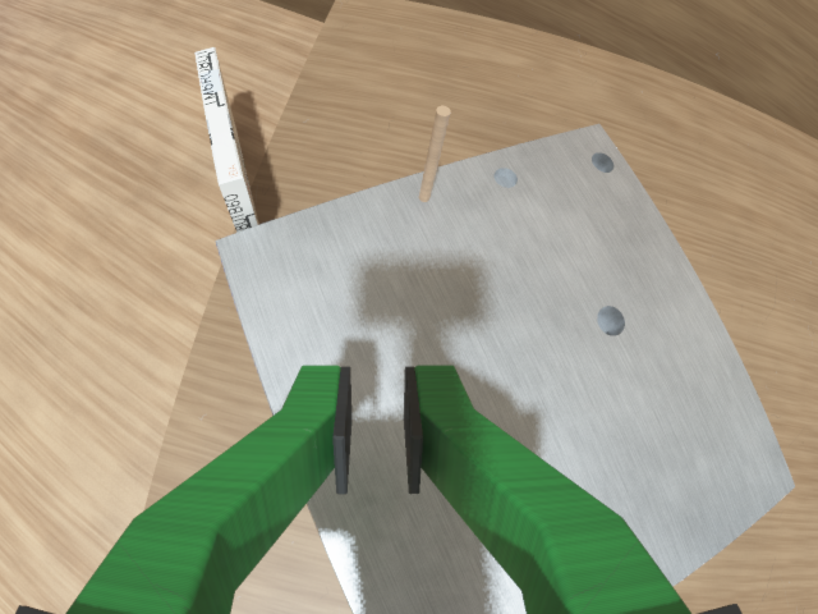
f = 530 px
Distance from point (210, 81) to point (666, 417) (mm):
240
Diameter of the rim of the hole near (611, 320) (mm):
13
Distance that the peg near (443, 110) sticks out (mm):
55
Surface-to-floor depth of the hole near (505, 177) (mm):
7
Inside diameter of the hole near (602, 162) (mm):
12
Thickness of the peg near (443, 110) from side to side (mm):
5
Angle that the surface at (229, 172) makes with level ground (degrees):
2
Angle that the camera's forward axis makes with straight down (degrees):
22
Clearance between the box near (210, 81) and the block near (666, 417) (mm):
5
